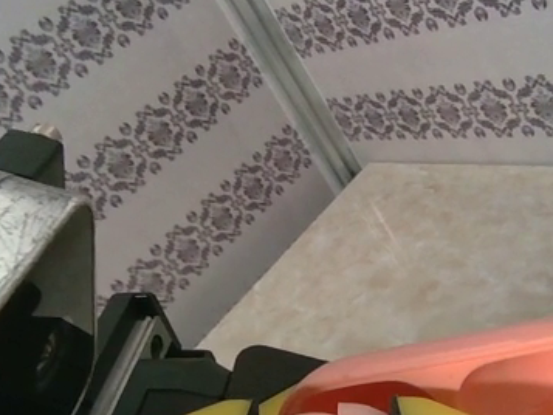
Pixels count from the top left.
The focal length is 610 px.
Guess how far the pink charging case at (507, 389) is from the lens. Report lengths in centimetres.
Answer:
8.7
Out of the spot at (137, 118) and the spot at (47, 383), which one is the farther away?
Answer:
spot at (137, 118)
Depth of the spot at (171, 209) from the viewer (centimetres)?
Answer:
74.1
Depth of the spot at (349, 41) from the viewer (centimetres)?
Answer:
70.1
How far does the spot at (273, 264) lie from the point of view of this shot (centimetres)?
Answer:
83.1
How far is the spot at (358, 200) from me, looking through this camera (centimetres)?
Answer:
76.9
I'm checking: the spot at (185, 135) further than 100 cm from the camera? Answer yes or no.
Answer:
No
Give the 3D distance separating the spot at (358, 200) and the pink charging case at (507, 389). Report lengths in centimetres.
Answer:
68.7
